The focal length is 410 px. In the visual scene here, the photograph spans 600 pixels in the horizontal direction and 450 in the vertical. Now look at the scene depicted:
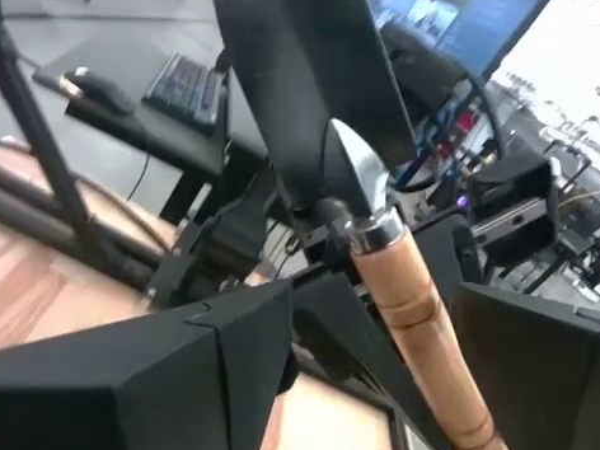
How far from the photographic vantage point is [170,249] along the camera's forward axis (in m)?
0.645

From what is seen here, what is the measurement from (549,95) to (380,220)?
4966 millimetres

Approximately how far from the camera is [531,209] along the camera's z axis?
0.615 ft

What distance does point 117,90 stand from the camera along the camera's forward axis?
30.59 inches

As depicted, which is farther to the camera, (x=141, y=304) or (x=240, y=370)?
(x=141, y=304)

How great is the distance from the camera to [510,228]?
0.625 ft

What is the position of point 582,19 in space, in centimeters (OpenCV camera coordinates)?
(279.7, -203.2, 383.1)

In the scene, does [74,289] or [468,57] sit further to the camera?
[468,57]

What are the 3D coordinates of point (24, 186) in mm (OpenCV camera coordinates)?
(-368, -52, 584)

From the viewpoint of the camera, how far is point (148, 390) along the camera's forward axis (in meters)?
0.046

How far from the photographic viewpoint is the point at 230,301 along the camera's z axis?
8.2 cm

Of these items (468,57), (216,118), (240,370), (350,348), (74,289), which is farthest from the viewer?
(216,118)

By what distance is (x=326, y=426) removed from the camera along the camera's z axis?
566mm

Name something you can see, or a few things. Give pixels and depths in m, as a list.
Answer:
- trowel [365, 188]: 0.127 m

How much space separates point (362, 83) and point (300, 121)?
2.3cm

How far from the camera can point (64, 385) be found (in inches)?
1.59

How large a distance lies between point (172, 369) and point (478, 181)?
17.6 centimetres

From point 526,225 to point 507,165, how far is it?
33mm
